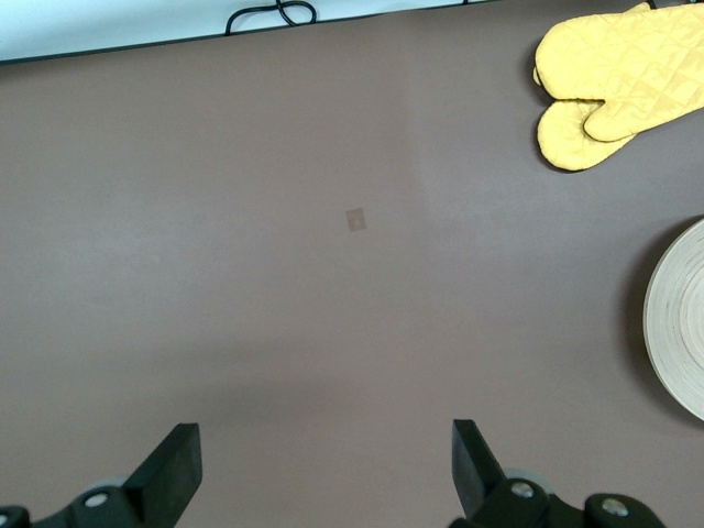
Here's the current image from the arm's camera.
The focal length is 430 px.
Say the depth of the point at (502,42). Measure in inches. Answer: 23.0 inches
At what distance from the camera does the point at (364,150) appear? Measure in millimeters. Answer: 596 millimeters
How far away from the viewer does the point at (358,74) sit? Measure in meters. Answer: 0.596 meters
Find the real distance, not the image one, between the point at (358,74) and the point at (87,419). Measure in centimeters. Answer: 63.7 centimeters
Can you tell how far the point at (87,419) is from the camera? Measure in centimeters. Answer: 62.3 centimeters
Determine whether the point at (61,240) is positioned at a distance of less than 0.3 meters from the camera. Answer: No
